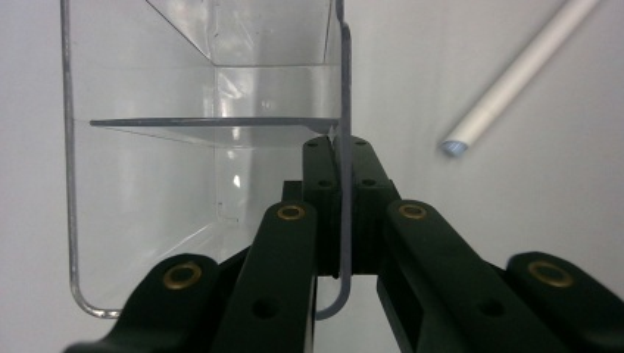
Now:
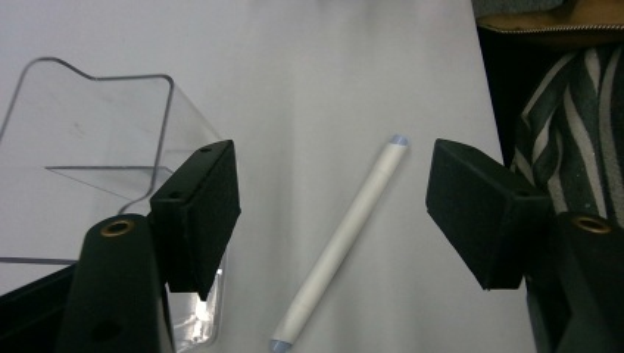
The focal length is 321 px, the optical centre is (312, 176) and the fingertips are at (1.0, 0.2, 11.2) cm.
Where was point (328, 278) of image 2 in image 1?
[517, 91]
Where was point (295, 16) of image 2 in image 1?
out of view
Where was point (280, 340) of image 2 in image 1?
[461, 141]
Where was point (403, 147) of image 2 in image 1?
out of view
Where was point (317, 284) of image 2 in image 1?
[507, 93]
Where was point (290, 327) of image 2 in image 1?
[473, 130]
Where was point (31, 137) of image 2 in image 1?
out of view
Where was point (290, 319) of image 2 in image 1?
[475, 124]
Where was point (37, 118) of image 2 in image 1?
out of view
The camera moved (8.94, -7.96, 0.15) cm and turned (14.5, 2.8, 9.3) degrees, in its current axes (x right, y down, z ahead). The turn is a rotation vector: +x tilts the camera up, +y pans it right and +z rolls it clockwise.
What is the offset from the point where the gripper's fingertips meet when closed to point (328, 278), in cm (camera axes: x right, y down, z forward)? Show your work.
Match in image 1: (517, 91)
Lens distortion: small
With the camera's turn undone = (517, 91) rotated by (-14.5, -2.8, -9.3) degrees = (478, 147)
Disparity in x = 478 - 328 = 150 px
Pixels from centre = 478 - 312 = 166 px
Depth = (focal length * move right - pixels from centre * move ahead) / disparity = (321 * 8.94 - 166 * 0.15) / 150 = (2869.74 - 24.9) / 150 = 2844.84 / 150 = 19.0 cm
Right of the camera = (x - centre x) * depth / focal length = (328 - 312) * 19.0 / 321 = 0.9 cm
Down from the camera = (y - centre y) * depth / focal length = (278 - 176) * 19.0 / 321 = 6.0 cm
From the fingertips = (right, down, depth) - fingertips = (0.9, 6.0, 19.0) - (1.0, 0.2, 11.2) = (-0.1, 5.8, 7.8) cm
Between the fingers? no
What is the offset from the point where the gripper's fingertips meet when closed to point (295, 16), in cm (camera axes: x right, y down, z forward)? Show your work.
Match in image 1: out of view, so can't triangulate
Depth by eye ~ 25.7 cm
Right of the camera = (x - centre x) * depth / focal length = (295 - 312) * 25.7 / 321 = -1.4 cm
Down from the camera = (y - centre y) * depth / focal length = (16 - 176) * 25.7 / 321 = -12.8 cm
From the fingertips = (right, down, depth) - fingertips = (-1.4, -12.8, 25.7) - (1.0, 0.2, 11.2) = (-2.4, -13.0, 14.5) cm
Between the fingers? no
